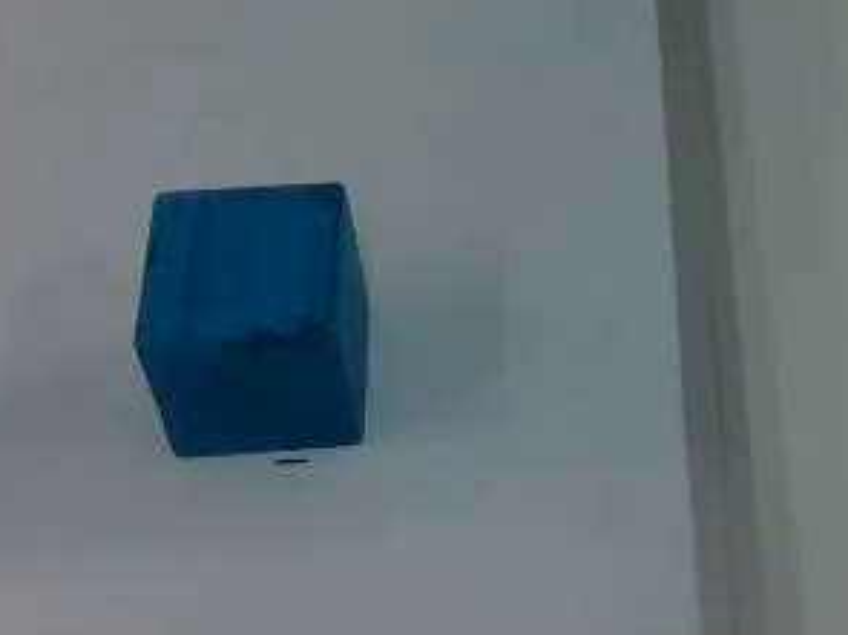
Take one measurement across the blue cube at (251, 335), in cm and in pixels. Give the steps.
True size ~ 6.7 cm
Edge pixels: (244, 188), (258, 452)
Apparent size = sqrt((258 - 244)**2 + (452 - 188)**2) = 264 px
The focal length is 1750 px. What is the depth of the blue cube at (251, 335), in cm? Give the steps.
Depth = focal length * true size / apparent size = 1750 * 6.7 / 264 = 44.4 cm
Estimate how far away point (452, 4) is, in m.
0.57
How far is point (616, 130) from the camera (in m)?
0.53
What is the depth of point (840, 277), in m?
0.49
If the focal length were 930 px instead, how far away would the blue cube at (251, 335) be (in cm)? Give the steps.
Depth = focal length * true size / apparent size = 930 * 6.7 / 264 = 23.6 cm
